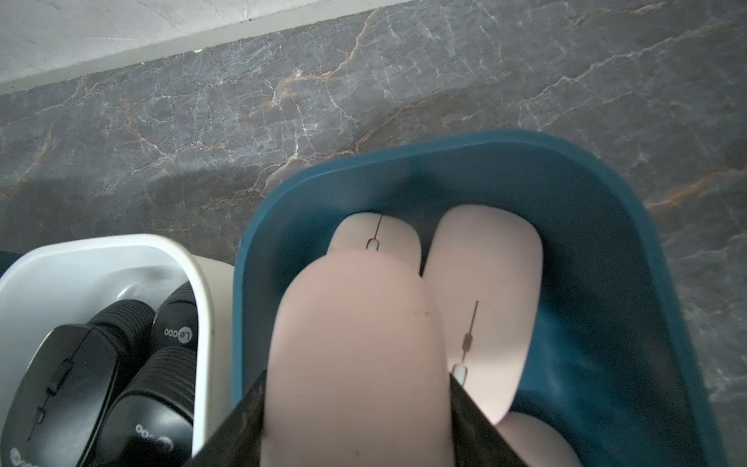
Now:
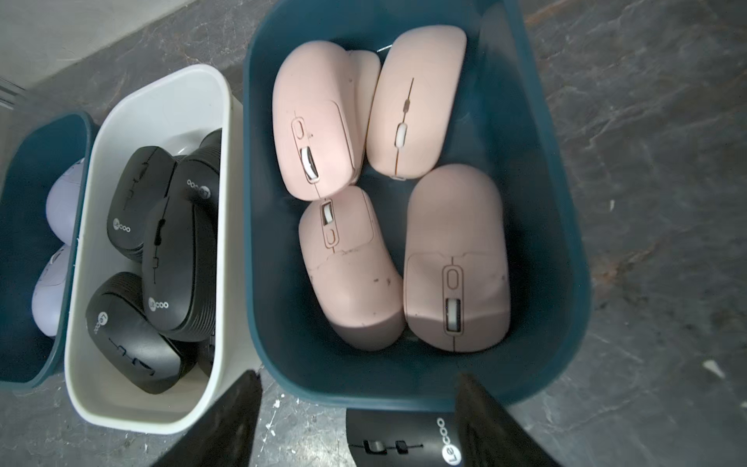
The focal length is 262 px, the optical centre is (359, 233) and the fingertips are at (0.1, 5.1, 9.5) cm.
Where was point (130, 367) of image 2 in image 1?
out of view
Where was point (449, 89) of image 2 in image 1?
[526, 328]
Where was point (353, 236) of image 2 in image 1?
out of view
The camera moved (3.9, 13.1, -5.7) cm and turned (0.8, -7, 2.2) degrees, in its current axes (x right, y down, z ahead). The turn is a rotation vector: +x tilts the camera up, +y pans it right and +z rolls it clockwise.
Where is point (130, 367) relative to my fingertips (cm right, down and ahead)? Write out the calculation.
Match in image 1: out of view, so can't triangulate
Depth by eye ≈ 20.1 cm
Right of the camera ≈ -17.6 cm
Down from the camera ≈ 9.6 cm
Offset = (right, down, depth) - fingertips = (-17.6, 9.6, 20.1) - (0.1, 5.1, 9.5) = (-17.7, 4.5, 10.6) cm
Between the fingers? no
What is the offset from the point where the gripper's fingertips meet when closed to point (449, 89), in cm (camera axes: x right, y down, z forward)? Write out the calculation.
Match in image 1: (526, 328)
Lens distortion: small
With the camera's turn undone = (526, 328) rotated by (-0.8, 7, -2.2) degrees = (580, 334)
Disparity in y = 334 - 89 = 245 px
Pixels from centre = 334 - 233 = 101 px
Depth = (focal length · move down - pixels from centre · move ahead) / disparity = (262 · 13.1 - 101 · (-5.7)) / 245 = (3432.2 - (-575.7)) / 245 = 4007.9 / 245 = 16.4 cm
Right of the camera ≈ 5.6 cm
Down from the camera ≈ -8.5 cm
Offset = (right, down, depth) - fingertips = (5.6, -8.5, 16.4) - (0.1, 5.1, 9.5) = (5.5, -13.6, 6.9) cm
Between the fingers? no
